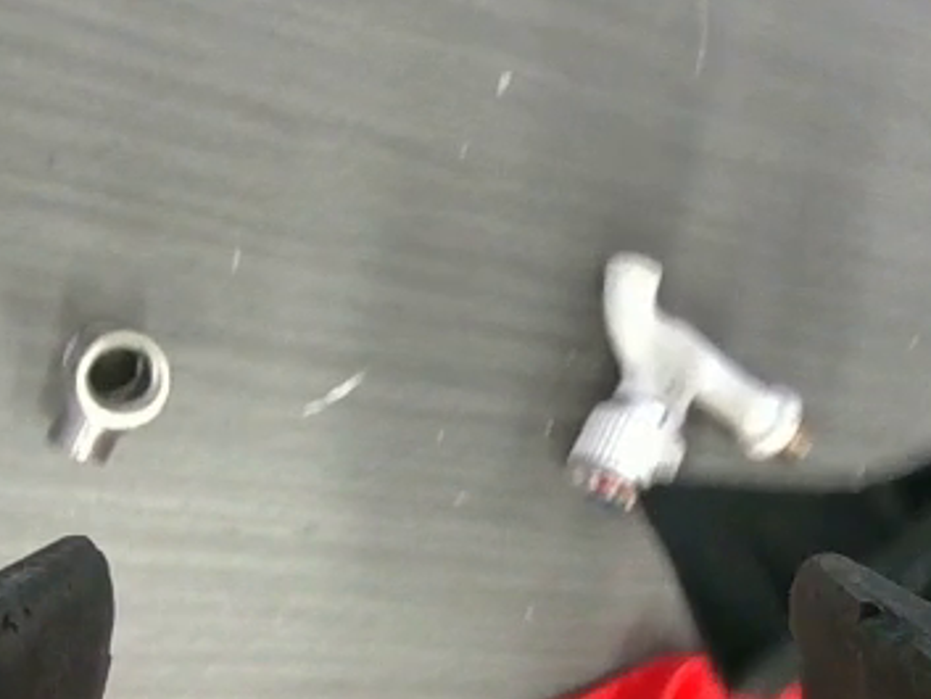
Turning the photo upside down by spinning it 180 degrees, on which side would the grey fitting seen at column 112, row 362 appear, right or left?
right
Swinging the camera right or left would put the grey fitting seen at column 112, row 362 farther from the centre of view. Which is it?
right
